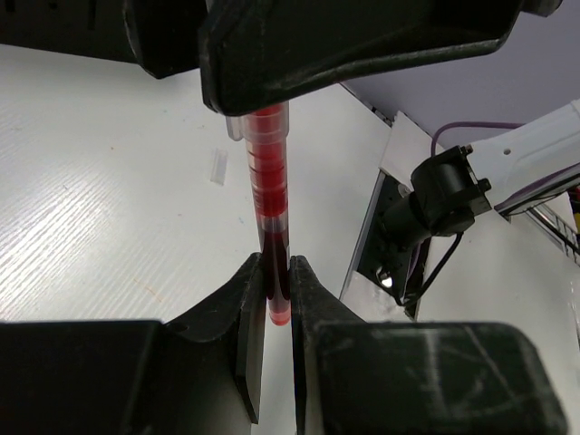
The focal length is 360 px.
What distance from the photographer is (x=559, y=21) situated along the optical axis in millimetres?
513

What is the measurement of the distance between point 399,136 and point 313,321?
0.615m

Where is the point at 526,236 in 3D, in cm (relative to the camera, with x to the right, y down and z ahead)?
(49.2, 2.8, 74.1)

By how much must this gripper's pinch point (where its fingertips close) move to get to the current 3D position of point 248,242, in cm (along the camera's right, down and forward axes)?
(-4.0, 0.5, 22.6)

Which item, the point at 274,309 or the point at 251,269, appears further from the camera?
the point at 274,309

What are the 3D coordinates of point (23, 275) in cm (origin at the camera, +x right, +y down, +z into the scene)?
(-19.9, 3.9, 25.9)

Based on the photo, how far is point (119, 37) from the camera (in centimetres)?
36.5

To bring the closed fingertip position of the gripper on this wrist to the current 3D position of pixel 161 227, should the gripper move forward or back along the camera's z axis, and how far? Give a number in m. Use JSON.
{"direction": "forward", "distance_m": 0.182}

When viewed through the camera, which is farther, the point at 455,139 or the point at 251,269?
the point at 455,139

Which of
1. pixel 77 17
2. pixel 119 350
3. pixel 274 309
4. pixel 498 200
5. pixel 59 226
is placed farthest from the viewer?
pixel 498 200

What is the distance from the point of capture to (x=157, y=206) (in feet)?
1.113

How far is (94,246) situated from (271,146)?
0.261 meters

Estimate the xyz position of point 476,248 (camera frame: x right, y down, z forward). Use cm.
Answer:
(31.9, 4.5, 61.2)

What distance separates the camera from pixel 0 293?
0.812 ft

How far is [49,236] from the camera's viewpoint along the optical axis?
28.0 cm

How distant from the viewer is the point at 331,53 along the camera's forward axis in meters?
0.066

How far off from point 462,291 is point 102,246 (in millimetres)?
488

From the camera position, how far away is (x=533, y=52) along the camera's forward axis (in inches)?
21.60

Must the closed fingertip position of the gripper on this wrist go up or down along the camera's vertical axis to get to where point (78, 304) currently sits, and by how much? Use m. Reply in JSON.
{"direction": "down", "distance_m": 0.046}

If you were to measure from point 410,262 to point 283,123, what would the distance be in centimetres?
44.7

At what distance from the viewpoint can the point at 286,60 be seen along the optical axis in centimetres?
6.0

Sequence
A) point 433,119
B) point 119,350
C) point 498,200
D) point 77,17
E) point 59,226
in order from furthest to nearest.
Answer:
point 433,119 > point 498,200 > point 77,17 > point 59,226 > point 119,350

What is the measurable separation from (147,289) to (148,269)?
0.018m

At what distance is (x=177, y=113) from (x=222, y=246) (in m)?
0.166

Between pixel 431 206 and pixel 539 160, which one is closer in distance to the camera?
pixel 539 160

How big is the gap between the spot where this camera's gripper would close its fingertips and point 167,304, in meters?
0.192

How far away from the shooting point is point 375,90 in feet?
2.209
